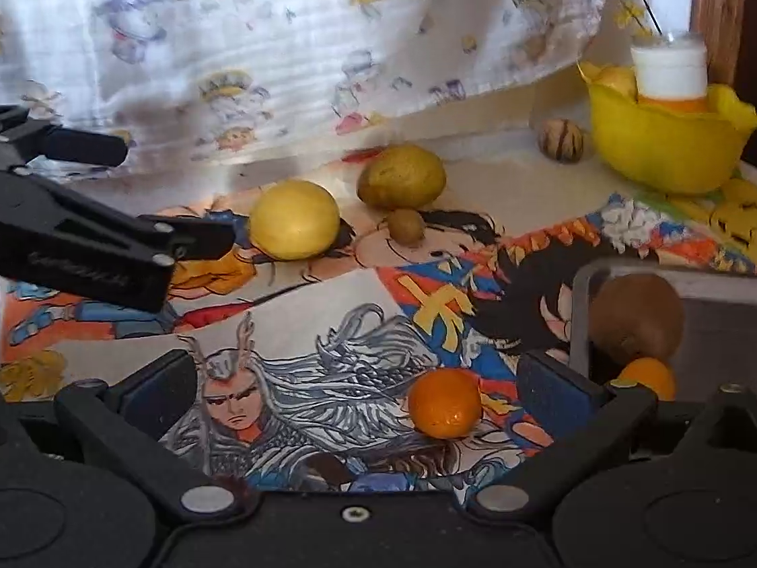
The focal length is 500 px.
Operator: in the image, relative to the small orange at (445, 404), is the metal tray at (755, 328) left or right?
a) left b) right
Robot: b) right
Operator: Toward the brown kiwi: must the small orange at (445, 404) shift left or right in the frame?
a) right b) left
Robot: a) right
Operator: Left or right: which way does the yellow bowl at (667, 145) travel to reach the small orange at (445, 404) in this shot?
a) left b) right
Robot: a) left
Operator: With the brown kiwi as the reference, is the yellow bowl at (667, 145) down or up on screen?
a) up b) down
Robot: a) up
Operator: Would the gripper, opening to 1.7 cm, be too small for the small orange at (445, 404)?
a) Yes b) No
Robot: a) Yes
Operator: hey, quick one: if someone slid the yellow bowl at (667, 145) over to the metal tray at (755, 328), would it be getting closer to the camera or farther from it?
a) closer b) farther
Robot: a) closer
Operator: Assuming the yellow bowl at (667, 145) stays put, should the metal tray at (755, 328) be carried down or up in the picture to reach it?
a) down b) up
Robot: b) up
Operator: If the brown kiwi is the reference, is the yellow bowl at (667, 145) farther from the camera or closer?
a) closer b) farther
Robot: b) farther
